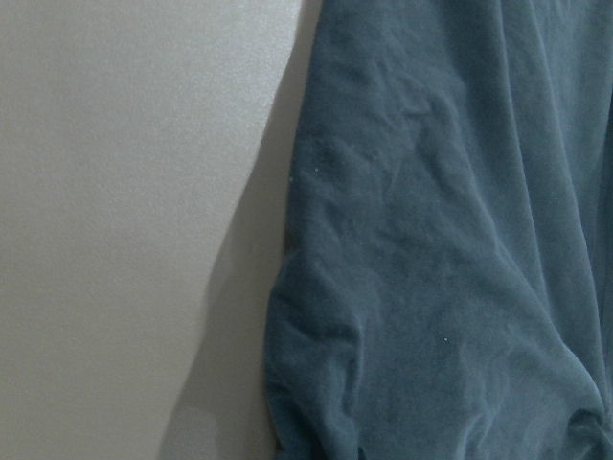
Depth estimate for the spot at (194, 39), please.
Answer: roughly 14.4 cm
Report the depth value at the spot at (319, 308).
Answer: roughly 16.3 cm
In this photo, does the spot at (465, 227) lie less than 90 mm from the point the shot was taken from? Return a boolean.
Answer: false
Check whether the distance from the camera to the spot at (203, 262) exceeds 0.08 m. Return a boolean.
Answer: true
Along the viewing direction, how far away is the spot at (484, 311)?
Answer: roughly 20.8 cm
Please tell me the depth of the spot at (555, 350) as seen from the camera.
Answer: roughly 23.8 cm
